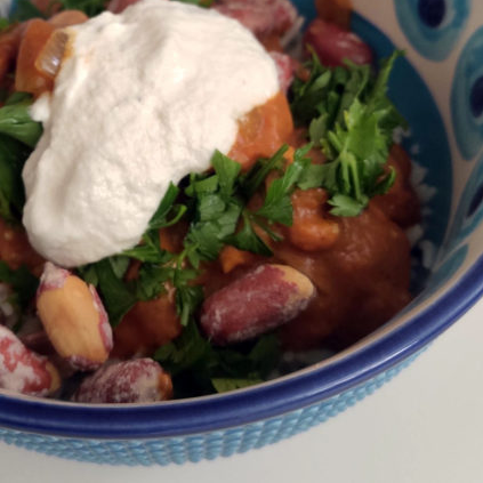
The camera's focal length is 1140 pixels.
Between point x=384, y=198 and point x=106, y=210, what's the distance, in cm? 5 cm.
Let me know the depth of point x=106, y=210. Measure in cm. 20 cm.
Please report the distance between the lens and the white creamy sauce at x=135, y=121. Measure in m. 0.20 m.
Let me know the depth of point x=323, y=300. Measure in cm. 20 cm.
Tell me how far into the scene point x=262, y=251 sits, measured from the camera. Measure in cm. 20 cm.
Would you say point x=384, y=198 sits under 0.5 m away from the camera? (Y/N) Y.
